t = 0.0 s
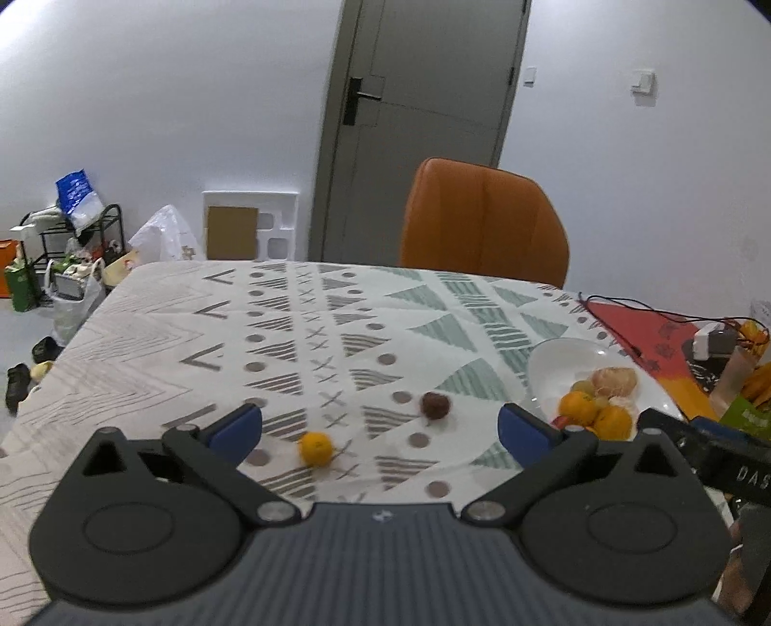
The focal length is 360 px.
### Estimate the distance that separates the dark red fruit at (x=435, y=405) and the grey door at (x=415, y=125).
61.5 inches.

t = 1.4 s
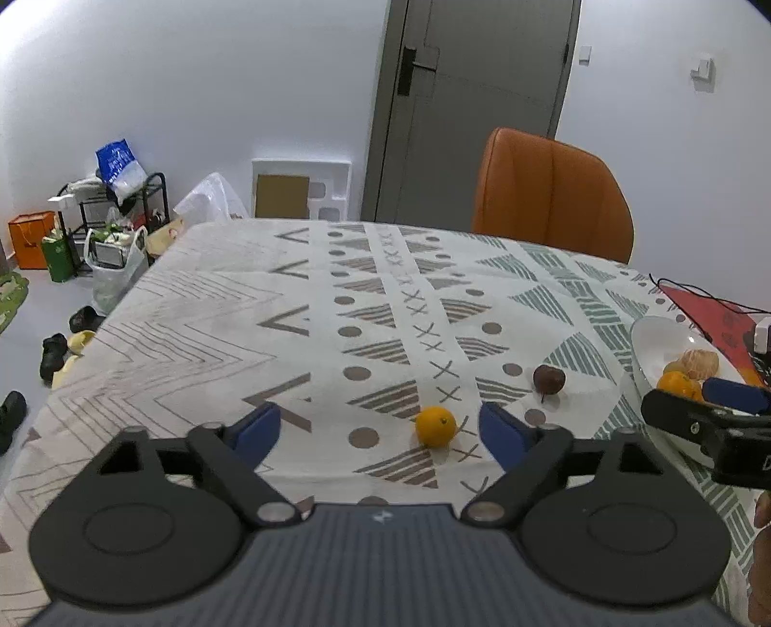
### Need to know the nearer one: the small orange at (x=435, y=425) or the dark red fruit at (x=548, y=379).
The small orange.

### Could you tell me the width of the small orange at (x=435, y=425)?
1.0 inches.

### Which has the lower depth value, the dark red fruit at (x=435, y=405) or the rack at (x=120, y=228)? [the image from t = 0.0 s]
The dark red fruit.

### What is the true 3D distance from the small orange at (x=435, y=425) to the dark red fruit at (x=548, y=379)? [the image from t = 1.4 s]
4.3 inches.

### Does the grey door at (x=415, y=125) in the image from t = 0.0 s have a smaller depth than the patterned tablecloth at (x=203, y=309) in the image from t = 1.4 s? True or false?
False.

